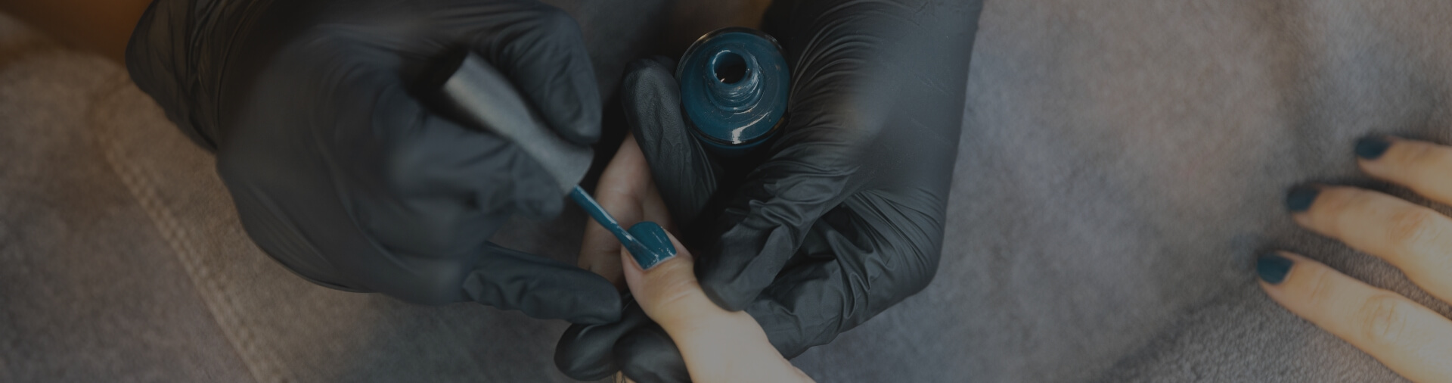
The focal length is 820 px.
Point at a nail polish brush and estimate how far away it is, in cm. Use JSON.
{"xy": [536, 139], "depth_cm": 18.0}
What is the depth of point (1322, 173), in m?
0.279
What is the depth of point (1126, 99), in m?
0.283
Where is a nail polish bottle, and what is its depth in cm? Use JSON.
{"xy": [733, 88], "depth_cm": 20.5}
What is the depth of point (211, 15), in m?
0.221
